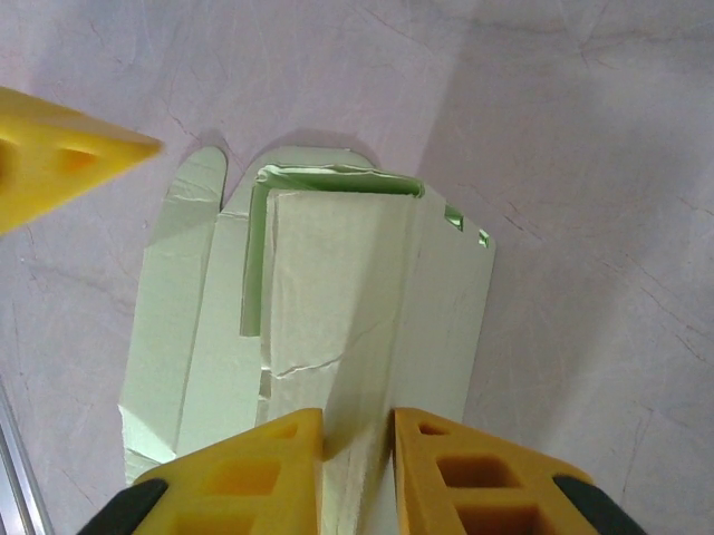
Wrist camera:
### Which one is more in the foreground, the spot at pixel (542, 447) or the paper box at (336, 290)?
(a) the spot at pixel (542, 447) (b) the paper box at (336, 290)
(b)

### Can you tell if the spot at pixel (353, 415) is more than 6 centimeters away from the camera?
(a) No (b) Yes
(b)

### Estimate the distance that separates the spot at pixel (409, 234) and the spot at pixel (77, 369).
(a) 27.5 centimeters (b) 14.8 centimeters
(a)

